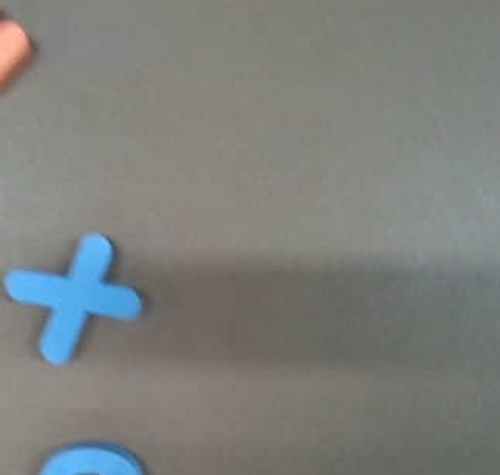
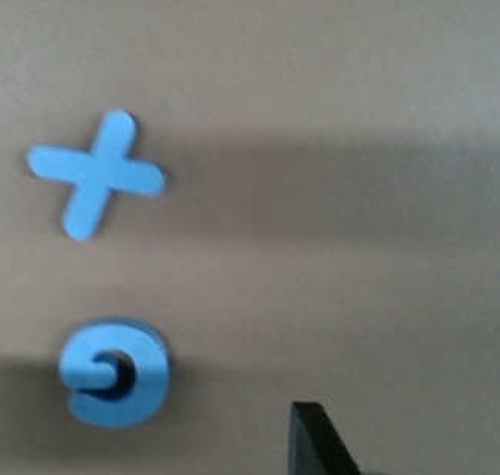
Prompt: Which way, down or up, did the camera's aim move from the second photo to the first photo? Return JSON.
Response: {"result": "up"}

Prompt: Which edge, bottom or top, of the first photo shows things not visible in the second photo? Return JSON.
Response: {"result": "top"}

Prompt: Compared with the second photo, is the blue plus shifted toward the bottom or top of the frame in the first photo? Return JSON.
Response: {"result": "bottom"}

